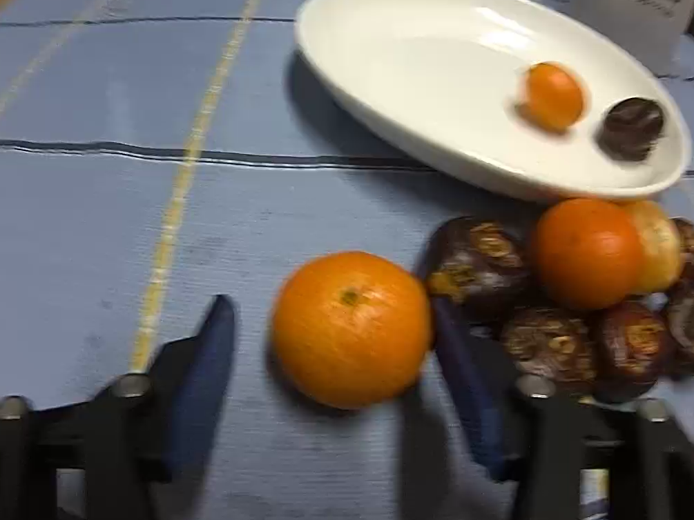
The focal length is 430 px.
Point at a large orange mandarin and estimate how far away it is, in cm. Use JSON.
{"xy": [351, 316], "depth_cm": 10.4}
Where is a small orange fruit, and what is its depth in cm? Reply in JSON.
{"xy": [554, 92], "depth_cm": 20.8}
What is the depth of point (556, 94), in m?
0.208
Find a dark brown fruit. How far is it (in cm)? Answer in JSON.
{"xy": [546, 341], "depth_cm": 11.8}
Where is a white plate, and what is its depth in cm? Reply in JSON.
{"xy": [427, 61], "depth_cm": 26.8}
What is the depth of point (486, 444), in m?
0.065
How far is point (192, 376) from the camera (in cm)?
8.0
